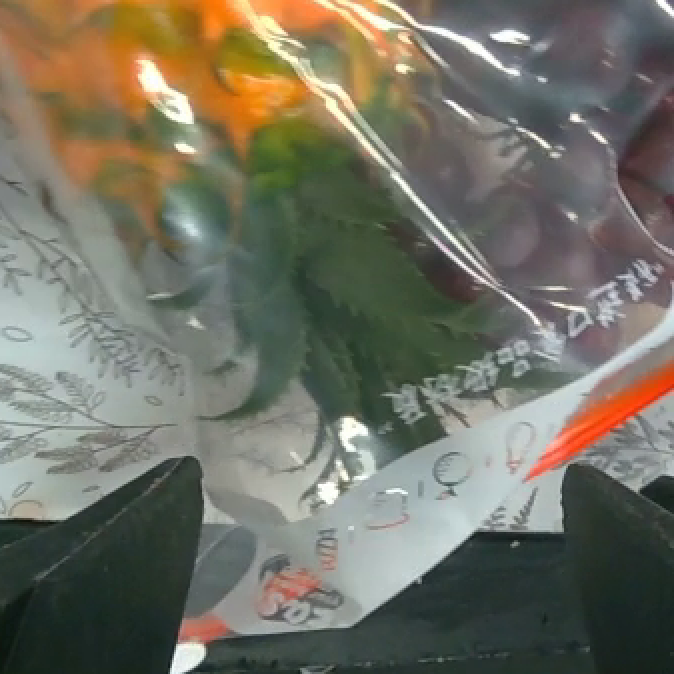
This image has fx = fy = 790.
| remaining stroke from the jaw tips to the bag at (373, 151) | 4.9 centimetres |
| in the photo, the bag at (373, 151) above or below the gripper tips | above |
